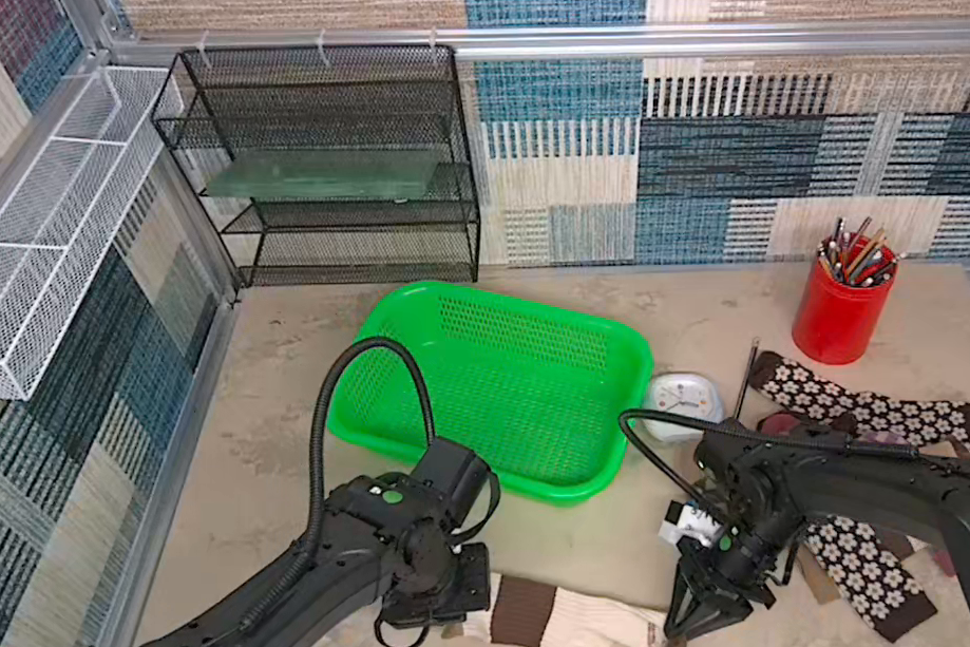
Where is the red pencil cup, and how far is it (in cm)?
(843, 303), 104.3 cm
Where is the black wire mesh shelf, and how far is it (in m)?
(321, 176), 0.964 m
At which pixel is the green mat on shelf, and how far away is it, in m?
(374, 179), 0.944 m
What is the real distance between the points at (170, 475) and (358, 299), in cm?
34.9
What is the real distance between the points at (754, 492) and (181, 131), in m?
0.752
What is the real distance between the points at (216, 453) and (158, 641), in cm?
61.4
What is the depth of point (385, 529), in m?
0.586
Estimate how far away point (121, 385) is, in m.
0.991
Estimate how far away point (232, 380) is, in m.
1.111
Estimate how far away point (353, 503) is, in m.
0.609
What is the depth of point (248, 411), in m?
1.084
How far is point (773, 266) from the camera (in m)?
1.268
